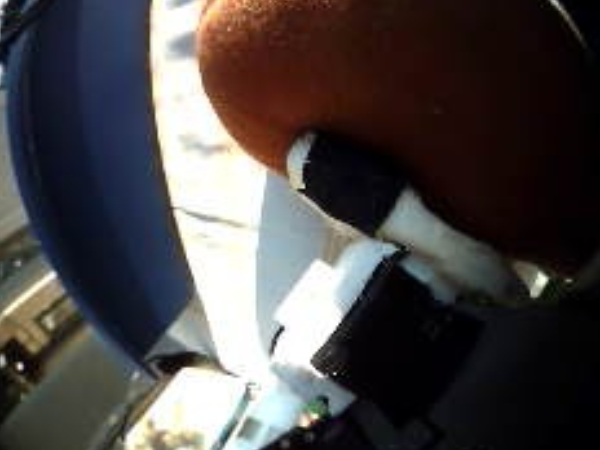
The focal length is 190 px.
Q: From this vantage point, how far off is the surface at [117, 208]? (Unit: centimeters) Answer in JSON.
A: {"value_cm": 8.6}
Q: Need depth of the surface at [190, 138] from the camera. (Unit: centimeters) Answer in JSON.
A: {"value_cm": 10.4}
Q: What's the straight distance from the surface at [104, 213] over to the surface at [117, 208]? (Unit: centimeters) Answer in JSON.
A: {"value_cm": 0.9}
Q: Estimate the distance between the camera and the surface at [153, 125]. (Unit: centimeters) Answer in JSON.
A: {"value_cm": 10.2}
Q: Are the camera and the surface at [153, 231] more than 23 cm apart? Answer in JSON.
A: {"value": false}
